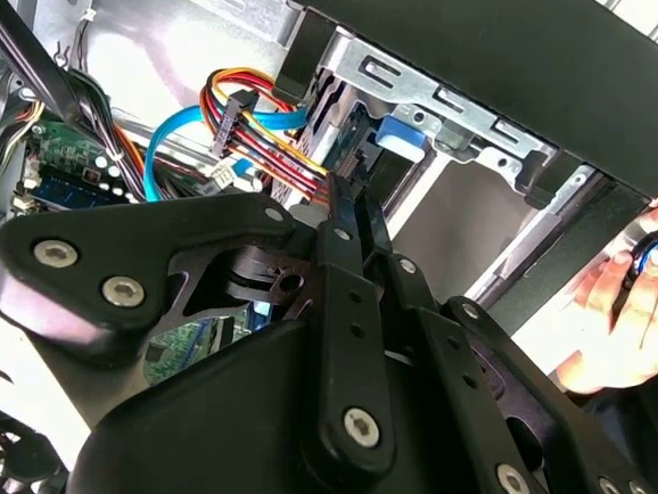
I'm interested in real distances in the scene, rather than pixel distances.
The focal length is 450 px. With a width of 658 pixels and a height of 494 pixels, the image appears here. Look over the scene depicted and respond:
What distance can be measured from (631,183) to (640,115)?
0.077ft

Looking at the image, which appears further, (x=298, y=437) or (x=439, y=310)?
(x=439, y=310)

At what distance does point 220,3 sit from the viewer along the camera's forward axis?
4.54 inches

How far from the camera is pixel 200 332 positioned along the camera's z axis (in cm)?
38.7

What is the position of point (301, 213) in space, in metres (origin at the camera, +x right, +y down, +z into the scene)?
(-0.008, -0.010, 0.131)

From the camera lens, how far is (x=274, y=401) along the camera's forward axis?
0.070 meters

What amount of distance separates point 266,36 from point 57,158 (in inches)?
9.56

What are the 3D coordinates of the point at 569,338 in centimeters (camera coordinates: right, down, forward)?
(24.0, 9.1, 45.7)

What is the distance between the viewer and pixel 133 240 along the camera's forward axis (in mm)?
80

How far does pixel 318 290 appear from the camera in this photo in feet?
0.308

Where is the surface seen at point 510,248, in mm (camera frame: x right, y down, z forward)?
(68, 1, 171)

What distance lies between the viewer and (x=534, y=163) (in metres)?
0.153

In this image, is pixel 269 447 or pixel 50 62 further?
pixel 50 62

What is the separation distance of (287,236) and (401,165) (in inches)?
2.70

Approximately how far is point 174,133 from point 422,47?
230 mm

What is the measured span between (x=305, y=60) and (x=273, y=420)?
3.84 inches

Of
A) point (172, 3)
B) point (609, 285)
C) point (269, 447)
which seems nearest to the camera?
point (269, 447)

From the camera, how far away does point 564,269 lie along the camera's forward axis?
0.554 feet

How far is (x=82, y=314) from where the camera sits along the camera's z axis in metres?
0.063

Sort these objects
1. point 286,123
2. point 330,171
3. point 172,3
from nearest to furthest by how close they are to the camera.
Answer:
point 330,171, point 286,123, point 172,3

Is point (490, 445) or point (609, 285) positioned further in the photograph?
point (609, 285)

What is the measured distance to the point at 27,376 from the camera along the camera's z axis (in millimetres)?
69
